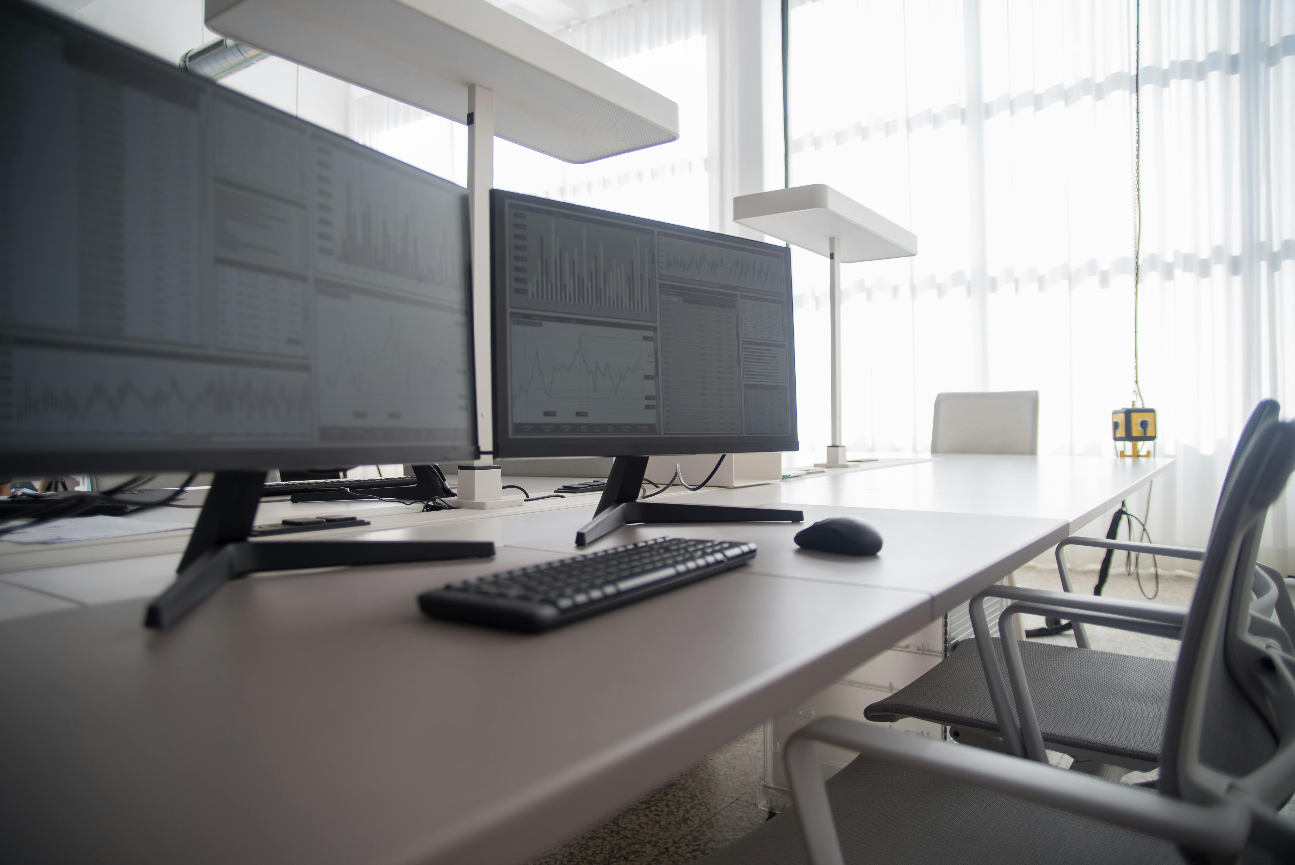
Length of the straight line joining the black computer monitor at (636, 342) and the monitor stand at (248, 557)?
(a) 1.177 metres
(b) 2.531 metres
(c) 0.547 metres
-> c
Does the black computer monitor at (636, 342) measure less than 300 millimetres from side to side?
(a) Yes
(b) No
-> b
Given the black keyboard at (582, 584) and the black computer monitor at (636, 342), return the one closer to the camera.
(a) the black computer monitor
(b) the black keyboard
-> b
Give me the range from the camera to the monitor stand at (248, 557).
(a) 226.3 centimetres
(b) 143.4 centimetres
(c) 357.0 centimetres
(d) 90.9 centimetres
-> d
